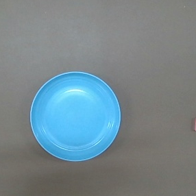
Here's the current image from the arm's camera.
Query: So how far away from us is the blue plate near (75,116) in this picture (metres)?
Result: The camera is 0.599 m from the blue plate near (75,116).
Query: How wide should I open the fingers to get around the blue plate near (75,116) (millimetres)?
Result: Close to 199 mm.
